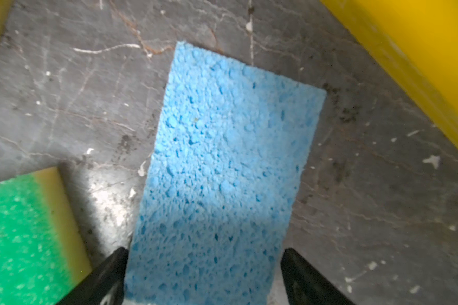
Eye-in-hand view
(1) If you extend the line from the blue sponge at (239, 116) through the bright green sponge at (28, 259) beyond the bright green sponge at (28, 259), does it keep heading right or left horizontally?
Solution: Left.
(2) Imagine a barrier running down the right edge of the frame. Which would be nearer to it sideways, the bright green sponge at (28, 259) or the blue sponge at (239, 116)?
Solution: The blue sponge.
